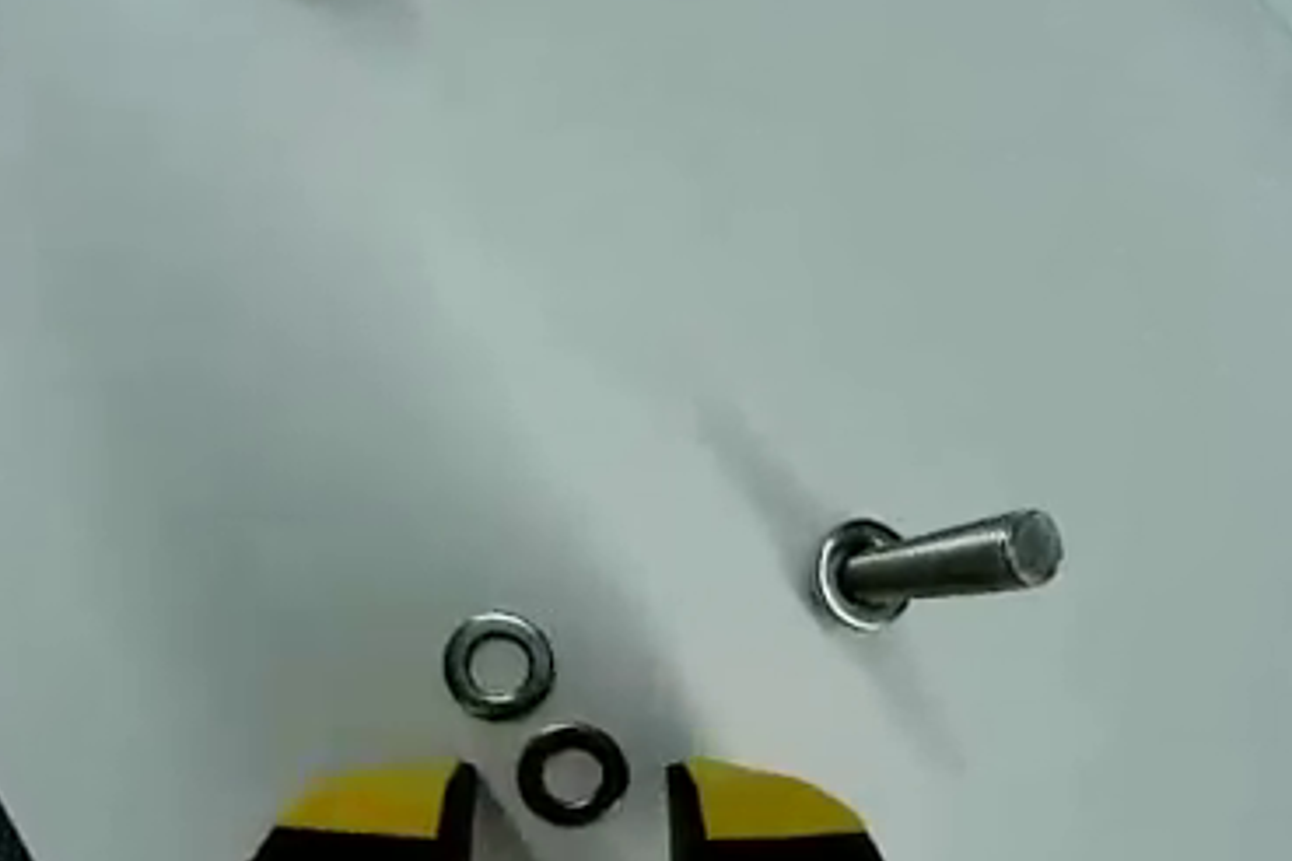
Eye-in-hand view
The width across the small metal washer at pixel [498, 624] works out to nineteen millimetres.
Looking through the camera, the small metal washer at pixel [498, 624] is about one hundred twenty-nine millimetres away.
